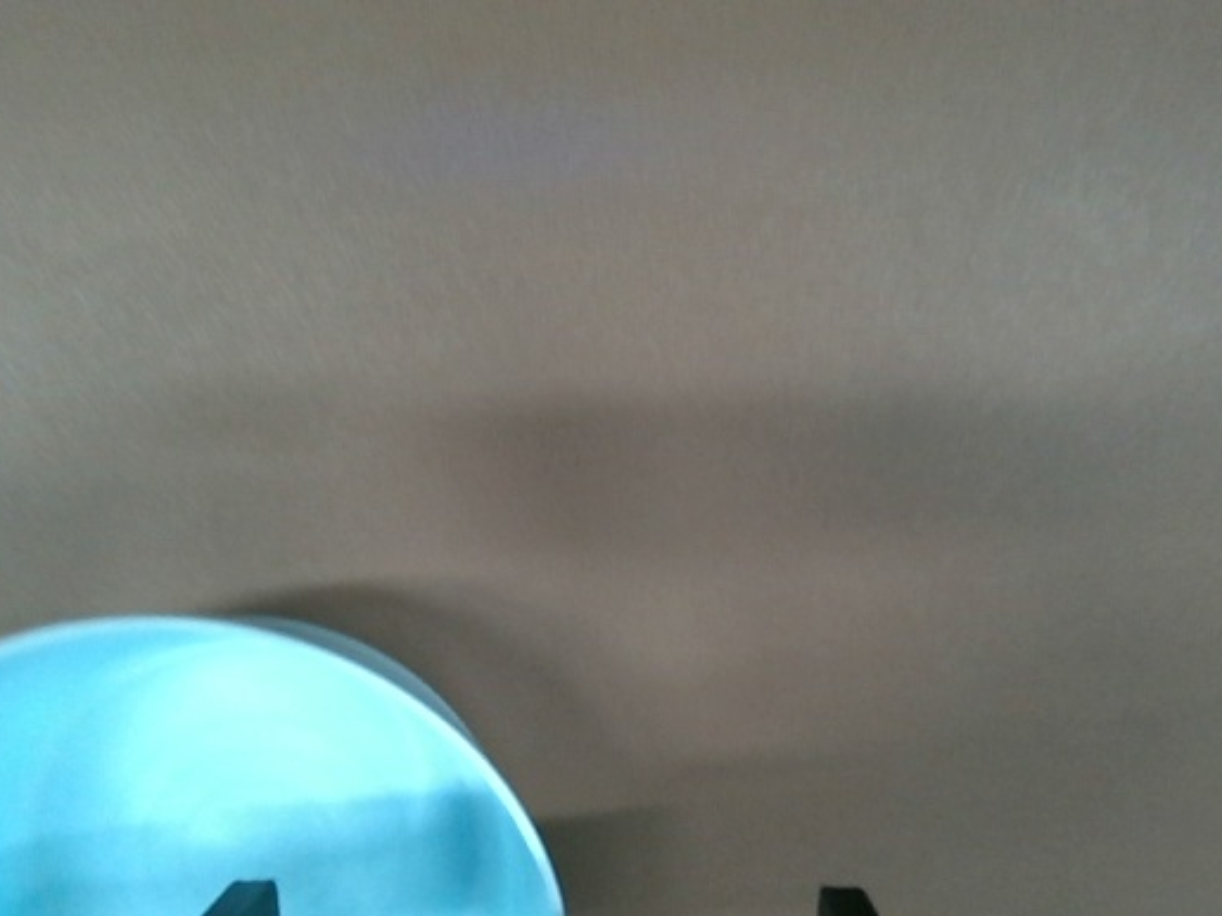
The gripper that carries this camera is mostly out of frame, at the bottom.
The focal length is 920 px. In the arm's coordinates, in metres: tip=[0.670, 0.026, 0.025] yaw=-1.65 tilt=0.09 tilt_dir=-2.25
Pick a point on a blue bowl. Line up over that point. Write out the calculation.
Blue bowl: pixel (72, 784)
Going straight down, the gripper lands at: (557, 907)
Gap right in the image ≈ -0.092 m
Gap up in the image ≈ 0.018 m
Image right, in the arm's axes = (cos(yaw), sin(yaw)) = (cos(-1.65), sin(-1.65)) = (-0.079, -0.997)
Image up, in the arm's axes = (-sin(yaw), cos(yaw)) = (0.997, -0.079)
Move = gap right × image right + gap up × image up = -0.092 × (-0.079, -0.997) + 0.018 × (0.997, -0.079) = (0.025, 0.090) m
New position = tip + move = (0.670, 0.026) + (0.025, 0.090) = (0.695, 0.116) m
Distance to move = √(0.025² + 0.090²) = 0.093 m
Already lined up (within 0.02 m)? 0.093 ≥ 0.02, so no
